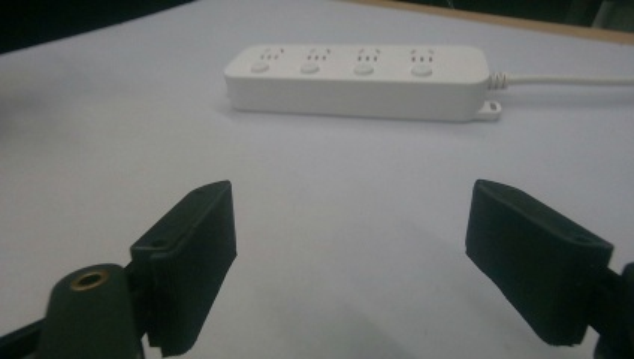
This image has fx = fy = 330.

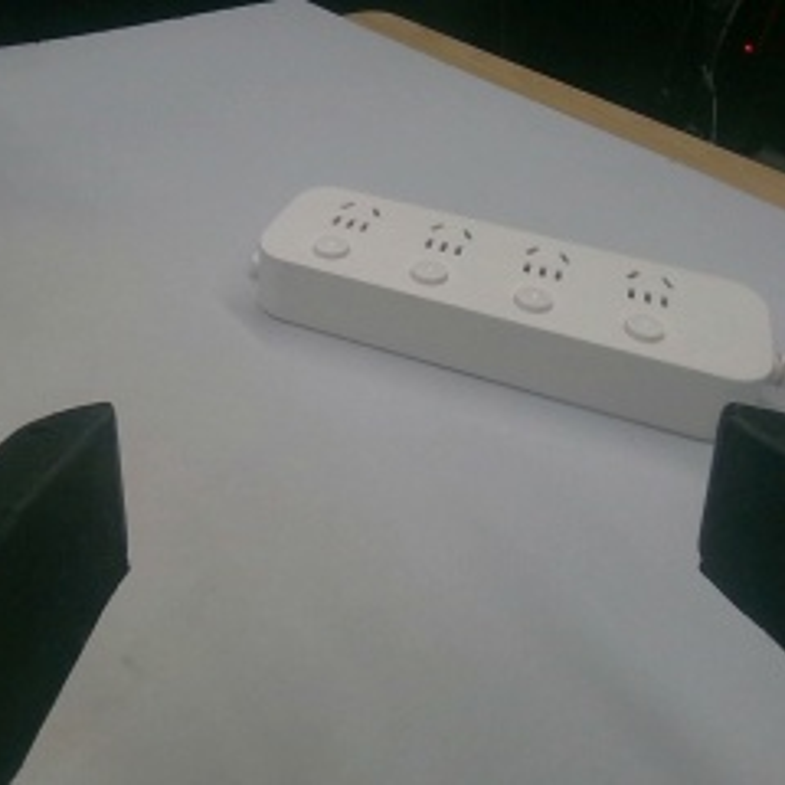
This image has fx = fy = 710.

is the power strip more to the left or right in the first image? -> Right.
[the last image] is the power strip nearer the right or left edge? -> Right.
